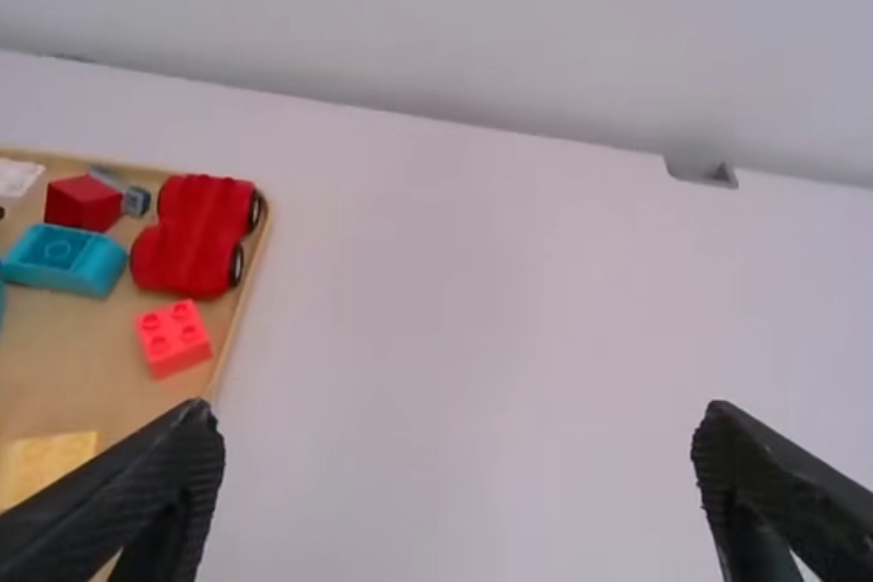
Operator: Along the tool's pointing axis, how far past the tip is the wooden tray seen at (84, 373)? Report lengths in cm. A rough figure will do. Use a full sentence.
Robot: The forward distance from the fingertips along the tool axis to the wooden tray is 19 cm.
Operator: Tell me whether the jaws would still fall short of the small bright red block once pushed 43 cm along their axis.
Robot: No
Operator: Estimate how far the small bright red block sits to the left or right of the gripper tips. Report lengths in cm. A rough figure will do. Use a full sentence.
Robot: The lateral move that lines the hand up with the small bright red block is 15 cm to the left.
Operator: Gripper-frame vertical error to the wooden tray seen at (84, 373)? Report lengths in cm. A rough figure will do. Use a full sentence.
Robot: The gripper's vertical error to the wooden tray seen at (84, 373), expressed in its own frame, is 15 cm down.
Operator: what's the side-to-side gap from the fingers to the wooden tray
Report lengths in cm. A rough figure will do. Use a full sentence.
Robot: With respect to the gripper tips, the lateral displacement of the wooden tray is 20 cm to the left.
